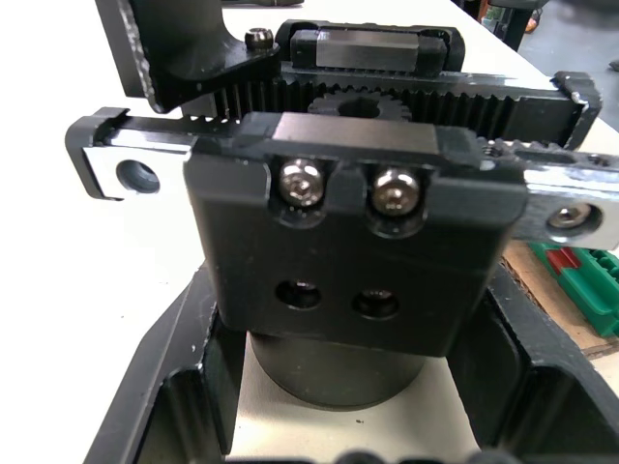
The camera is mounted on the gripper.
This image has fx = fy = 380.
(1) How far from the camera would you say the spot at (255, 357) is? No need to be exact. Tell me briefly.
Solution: Approximately 9 centimetres.
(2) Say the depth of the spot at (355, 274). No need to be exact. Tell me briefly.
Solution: 5 centimetres or so.
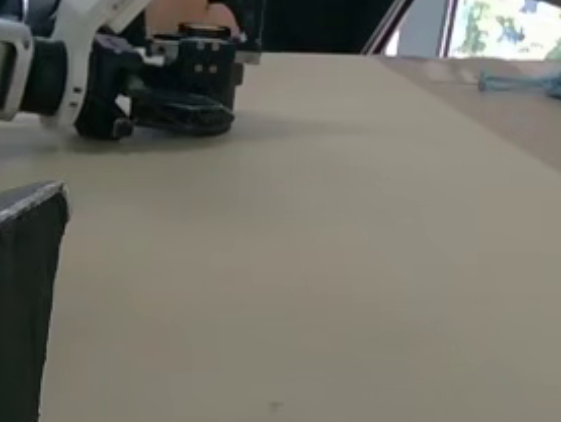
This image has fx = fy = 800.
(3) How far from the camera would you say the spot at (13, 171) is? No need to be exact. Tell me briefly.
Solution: Approximately 44 centimetres.
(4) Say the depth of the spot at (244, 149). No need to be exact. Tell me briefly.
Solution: 53 centimetres or so.
